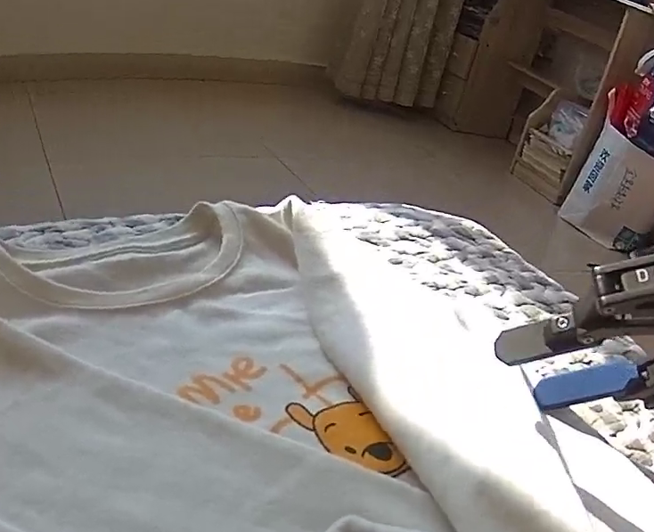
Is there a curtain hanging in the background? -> Yes, near the wooden shelves
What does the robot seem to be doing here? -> Folding a long-sleeved top
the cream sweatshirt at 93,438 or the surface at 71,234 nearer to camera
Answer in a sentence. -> Comparing the cream sweatshirt at 93,438 with the surface at 71,234, the nearer to the camera is the cream sweatshirt at 93,438.
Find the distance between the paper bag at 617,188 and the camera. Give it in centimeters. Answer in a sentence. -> The depth of the paper bag at 617,188 is 178.9 centimetres.
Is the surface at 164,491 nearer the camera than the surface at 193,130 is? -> Yes.
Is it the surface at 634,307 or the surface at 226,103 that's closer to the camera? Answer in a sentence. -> Of the surface at 634,307 and the surface at 226,103, the shallower in depth is the surface at 634,307.
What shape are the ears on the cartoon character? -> Rounded
